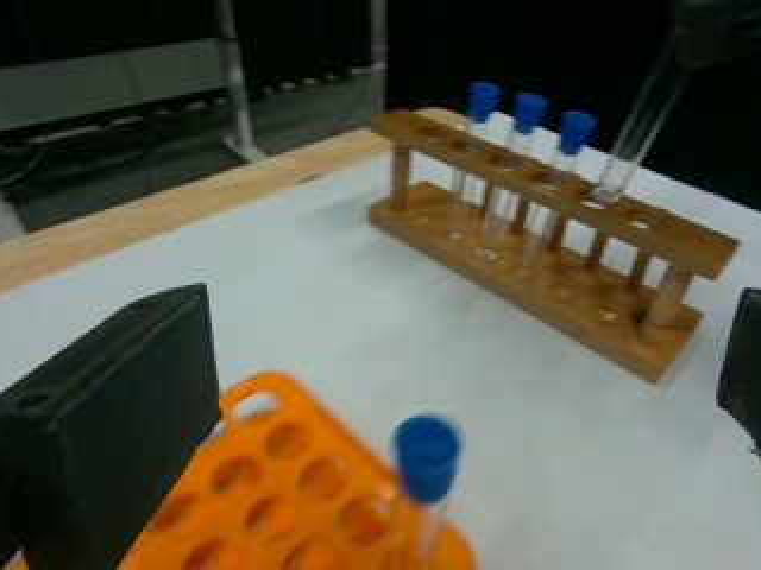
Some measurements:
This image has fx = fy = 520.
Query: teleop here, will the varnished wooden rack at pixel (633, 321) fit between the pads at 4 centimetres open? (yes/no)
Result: No
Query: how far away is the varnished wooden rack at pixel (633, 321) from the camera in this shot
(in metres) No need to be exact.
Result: 0.32 metres
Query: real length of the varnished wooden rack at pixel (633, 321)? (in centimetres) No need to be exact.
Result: 23 centimetres
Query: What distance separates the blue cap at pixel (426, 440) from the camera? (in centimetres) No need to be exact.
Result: 12 centimetres
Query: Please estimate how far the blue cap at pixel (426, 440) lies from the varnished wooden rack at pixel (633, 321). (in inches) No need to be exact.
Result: 9 inches
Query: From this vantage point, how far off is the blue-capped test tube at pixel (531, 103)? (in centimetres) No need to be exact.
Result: 29 centimetres
